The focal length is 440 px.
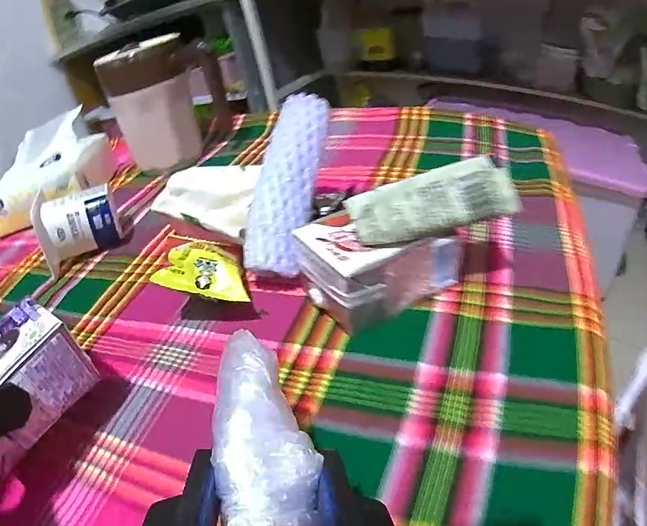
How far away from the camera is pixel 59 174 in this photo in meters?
0.371

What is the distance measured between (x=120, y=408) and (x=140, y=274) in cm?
11.6

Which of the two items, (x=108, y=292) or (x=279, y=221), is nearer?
(x=279, y=221)

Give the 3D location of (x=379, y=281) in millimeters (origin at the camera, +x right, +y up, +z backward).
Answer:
(26, -8, -201)

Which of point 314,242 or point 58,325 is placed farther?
point 314,242

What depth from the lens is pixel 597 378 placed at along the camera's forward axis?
0.169 m

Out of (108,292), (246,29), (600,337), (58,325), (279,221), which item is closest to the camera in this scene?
(58,325)

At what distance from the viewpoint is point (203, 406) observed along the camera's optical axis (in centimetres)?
18.6

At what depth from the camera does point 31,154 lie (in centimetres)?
40.7

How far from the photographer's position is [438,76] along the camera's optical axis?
107.8cm

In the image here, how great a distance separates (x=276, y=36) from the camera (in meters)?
1.018

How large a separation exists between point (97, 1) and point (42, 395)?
63.71 inches

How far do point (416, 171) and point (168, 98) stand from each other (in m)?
0.238

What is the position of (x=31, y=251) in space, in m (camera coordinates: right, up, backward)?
(-0.271, 0.024, -0.351)

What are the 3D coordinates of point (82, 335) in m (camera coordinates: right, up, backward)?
(-0.148, -0.040, -0.241)

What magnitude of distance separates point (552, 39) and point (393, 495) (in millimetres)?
1264

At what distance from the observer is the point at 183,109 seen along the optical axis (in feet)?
1.332

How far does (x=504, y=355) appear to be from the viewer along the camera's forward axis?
18.8 cm

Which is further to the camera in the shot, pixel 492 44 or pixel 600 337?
pixel 492 44

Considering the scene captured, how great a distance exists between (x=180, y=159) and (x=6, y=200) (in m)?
0.192

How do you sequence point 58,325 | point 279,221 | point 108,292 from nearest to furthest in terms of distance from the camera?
point 58,325 < point 279,221 < point 108,292

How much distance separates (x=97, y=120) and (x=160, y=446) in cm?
145.8

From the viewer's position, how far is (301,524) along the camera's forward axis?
8.9 centimetres
